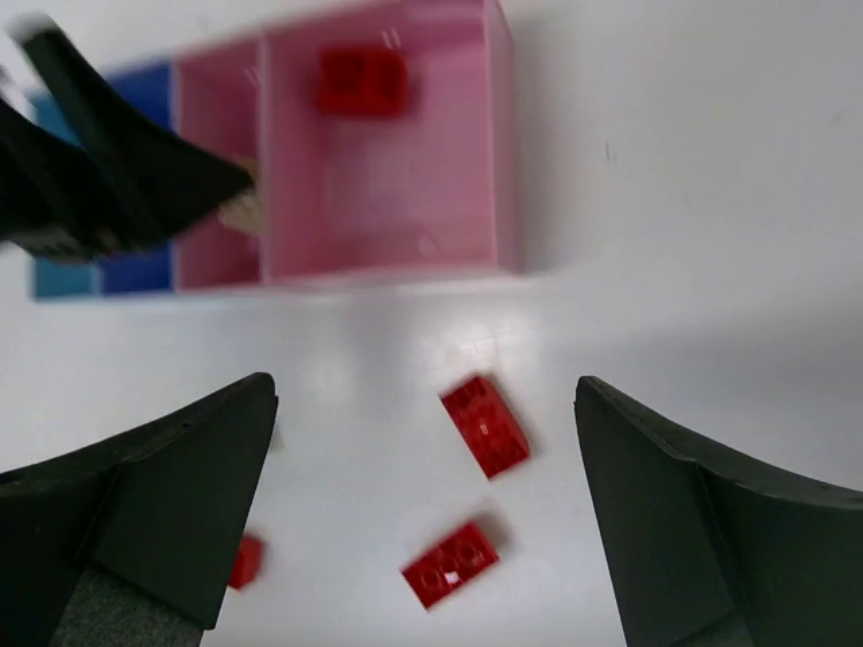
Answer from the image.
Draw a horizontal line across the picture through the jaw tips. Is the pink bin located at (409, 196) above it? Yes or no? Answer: Yes.
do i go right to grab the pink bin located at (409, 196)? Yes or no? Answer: No.
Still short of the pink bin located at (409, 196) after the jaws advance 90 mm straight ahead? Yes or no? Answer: Yes.
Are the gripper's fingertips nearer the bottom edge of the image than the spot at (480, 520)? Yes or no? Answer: No.
